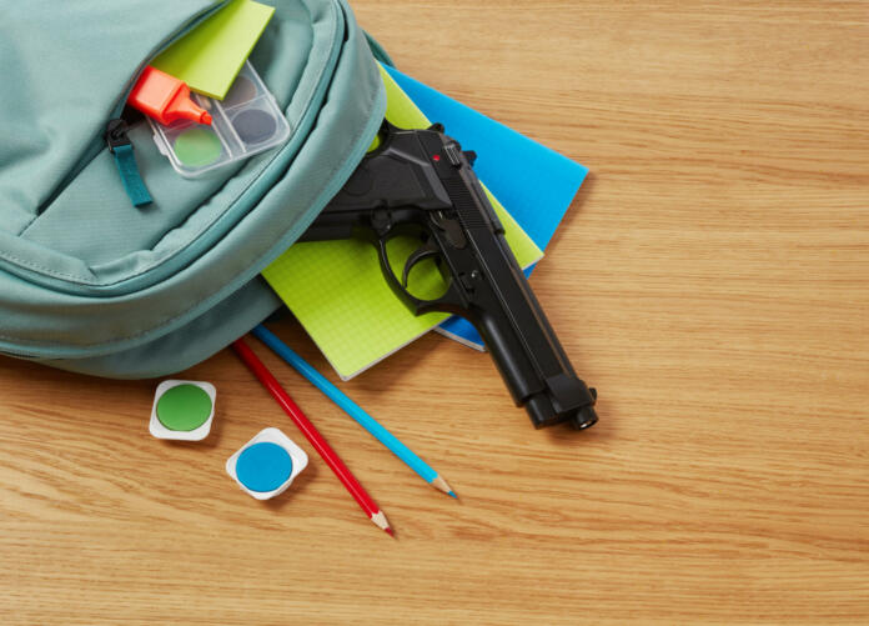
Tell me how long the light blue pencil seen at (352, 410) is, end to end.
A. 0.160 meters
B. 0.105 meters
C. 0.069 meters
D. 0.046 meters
A
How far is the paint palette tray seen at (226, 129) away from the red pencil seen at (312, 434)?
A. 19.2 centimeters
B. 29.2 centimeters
A
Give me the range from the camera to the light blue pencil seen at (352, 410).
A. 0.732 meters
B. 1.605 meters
A
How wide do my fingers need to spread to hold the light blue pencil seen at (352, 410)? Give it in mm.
8 millimeters.
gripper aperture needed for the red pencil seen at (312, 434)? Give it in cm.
0.8 centimeters.
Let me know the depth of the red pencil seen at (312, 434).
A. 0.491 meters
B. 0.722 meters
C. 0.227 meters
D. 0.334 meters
B
